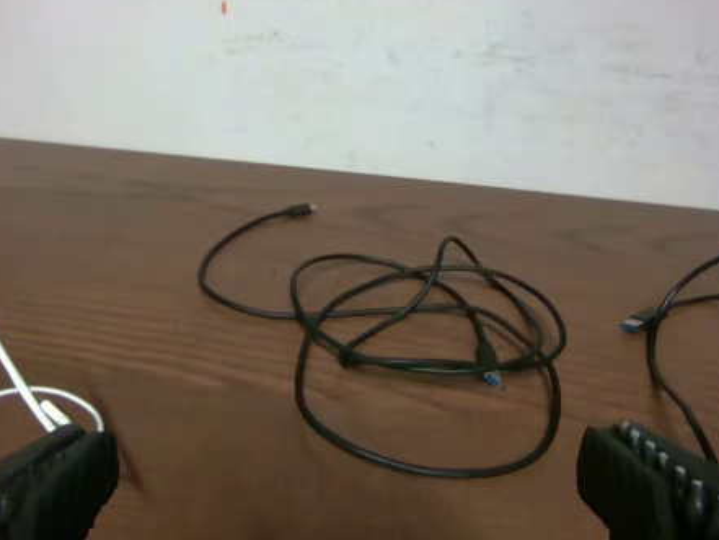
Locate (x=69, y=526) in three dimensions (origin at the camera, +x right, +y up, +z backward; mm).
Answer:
(-45, -39, -81)

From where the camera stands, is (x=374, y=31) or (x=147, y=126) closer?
(x=374, y=31)

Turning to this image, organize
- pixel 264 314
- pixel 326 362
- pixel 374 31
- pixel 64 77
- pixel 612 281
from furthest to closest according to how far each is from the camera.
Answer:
pixel 64 77 > pixel 374 31 > pixel 612 281 > pixel 264 314 > pixel 326 362

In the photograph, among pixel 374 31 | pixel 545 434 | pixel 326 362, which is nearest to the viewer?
pixel 545 434

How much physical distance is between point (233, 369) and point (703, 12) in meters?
0.541

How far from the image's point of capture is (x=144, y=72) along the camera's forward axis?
58.3 cm

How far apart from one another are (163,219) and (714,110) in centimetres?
56.9

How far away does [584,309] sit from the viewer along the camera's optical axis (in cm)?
41.9

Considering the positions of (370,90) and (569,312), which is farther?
(370,90)

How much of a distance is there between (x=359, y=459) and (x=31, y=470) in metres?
0.231

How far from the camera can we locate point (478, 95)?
1.839ft

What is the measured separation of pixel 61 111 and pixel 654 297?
65.7 cm

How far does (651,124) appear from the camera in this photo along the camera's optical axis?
0.559m

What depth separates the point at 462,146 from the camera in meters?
0.591

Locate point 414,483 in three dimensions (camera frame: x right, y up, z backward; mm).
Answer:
(29, -111, -277)

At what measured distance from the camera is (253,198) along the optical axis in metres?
0.543

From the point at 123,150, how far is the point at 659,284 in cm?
59.1

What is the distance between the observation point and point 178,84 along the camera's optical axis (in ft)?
1.921

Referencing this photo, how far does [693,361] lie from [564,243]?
16.6cm

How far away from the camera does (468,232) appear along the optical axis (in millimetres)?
513

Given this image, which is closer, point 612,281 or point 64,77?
point 612,281

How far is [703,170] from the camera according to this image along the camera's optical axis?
0.579 m

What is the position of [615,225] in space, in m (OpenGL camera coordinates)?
(0.266, 0.046, -0.549)
